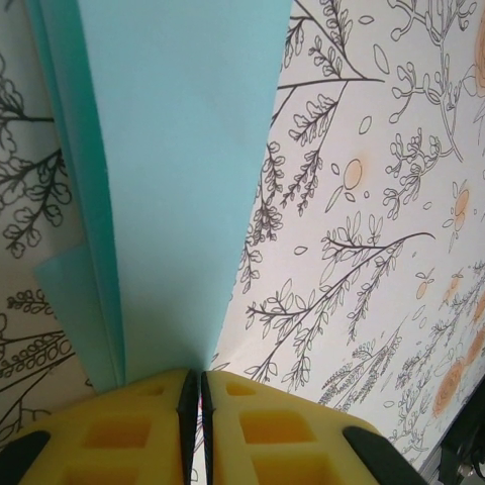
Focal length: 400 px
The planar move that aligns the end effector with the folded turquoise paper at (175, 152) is 0.4 centimeters to the left and 5.6 centimeters up.
